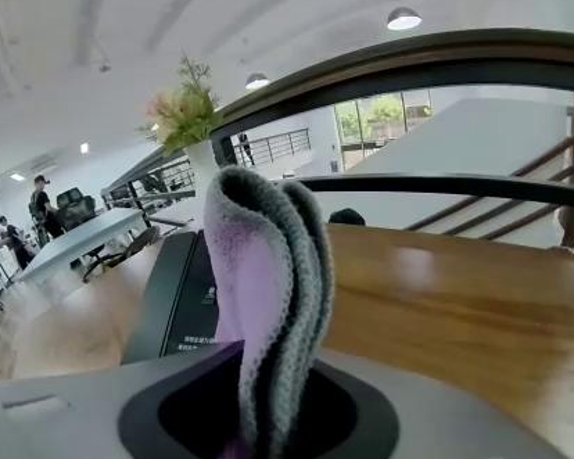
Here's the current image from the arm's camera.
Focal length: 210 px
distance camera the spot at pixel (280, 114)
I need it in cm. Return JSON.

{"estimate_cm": 47.3}

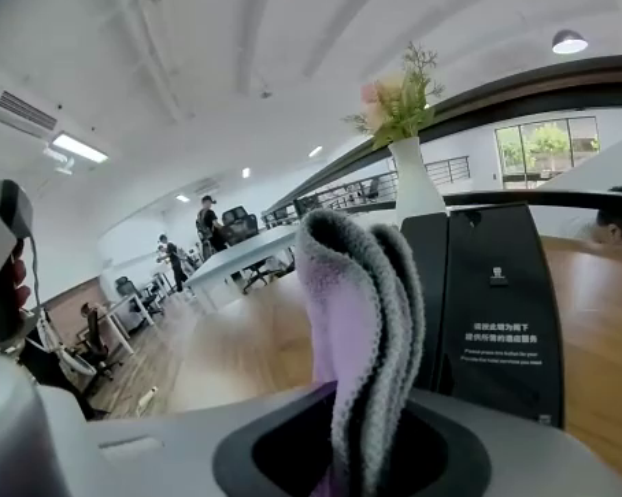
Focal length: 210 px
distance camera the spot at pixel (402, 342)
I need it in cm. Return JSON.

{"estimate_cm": 6.7}

